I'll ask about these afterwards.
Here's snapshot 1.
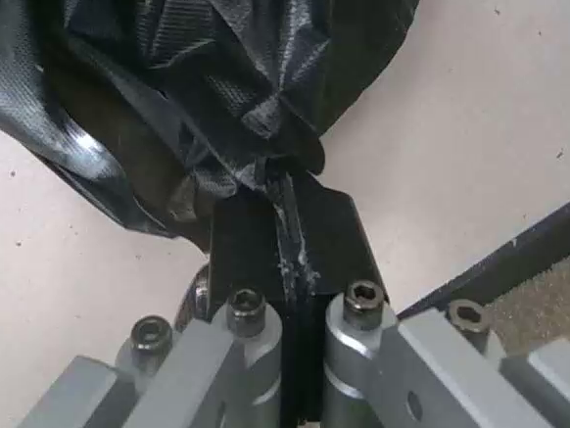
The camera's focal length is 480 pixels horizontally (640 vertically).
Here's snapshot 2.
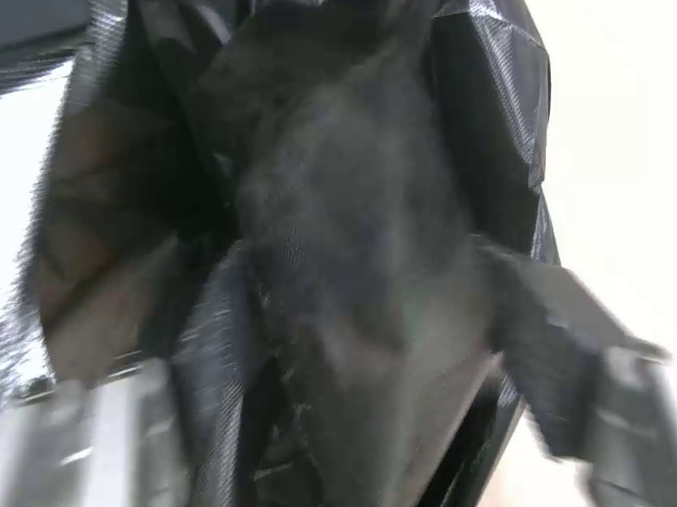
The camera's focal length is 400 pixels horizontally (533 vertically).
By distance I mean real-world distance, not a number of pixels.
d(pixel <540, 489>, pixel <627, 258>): 6.6 inches
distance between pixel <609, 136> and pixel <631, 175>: 1.1 inches
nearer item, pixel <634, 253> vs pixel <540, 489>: pixel <634, 253>
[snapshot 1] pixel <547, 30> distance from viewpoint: 15.5 inches
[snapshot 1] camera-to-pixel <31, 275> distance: 18.2 inches
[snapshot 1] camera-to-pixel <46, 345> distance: 20.8 inches
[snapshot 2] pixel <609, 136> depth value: 10.6 inches
